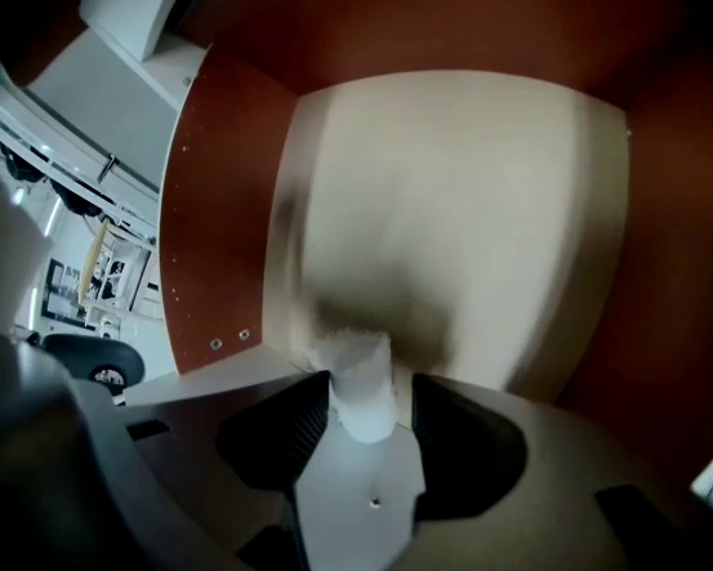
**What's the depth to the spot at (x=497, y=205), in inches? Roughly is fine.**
3in

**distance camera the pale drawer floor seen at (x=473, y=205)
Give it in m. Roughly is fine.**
0.09m

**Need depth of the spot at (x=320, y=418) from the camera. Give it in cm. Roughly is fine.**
9cm

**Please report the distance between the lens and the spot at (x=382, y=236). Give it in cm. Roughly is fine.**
12cm

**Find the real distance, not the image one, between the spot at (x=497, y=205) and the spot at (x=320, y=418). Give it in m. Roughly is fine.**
0.14m

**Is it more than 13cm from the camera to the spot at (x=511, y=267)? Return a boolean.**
false

